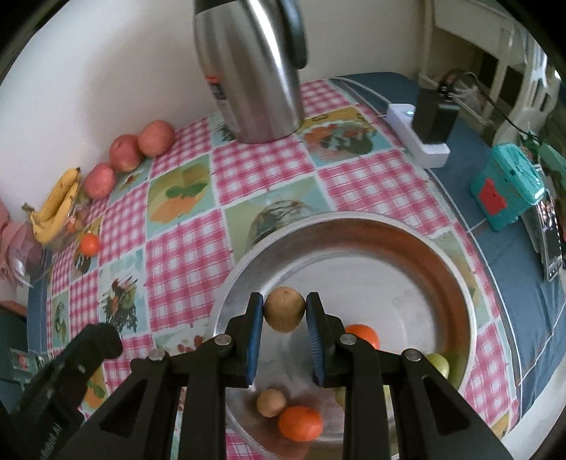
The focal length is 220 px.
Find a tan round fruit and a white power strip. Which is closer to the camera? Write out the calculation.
Tan round fruit: pixel (285, 314), depth ≈ 11.3 cm
White power strip: pixel (415, 140), depth ≈ 21.7 cm
Comparison: 11.3 < 21.7
Closer: tan round fruit
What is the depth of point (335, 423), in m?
0.141
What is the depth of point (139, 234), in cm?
26.8
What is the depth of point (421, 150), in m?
0.212
